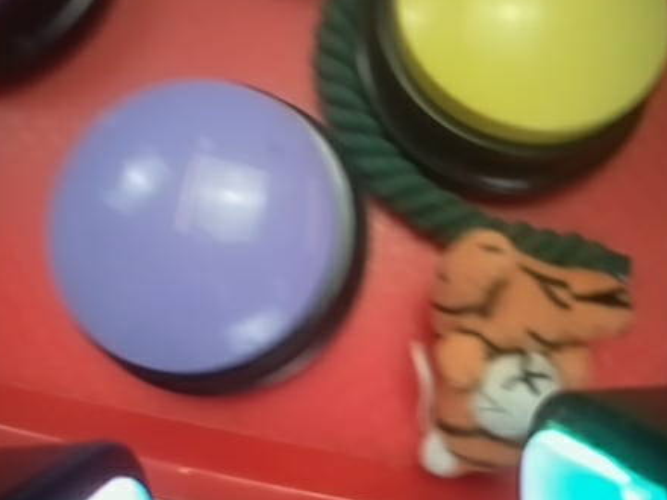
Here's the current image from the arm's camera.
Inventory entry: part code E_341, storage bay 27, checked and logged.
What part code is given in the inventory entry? The part code given is E_341.
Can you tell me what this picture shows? It shows two large domed buttons, one purple and one yellow, on a red surface beside a dark green rope and a small orange tiger-striped toy, with dark gripper tips at the bottom edge.
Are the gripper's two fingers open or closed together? Open, spread apart.
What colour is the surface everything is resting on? Red.
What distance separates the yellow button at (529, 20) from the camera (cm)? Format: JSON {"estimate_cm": 11.8}
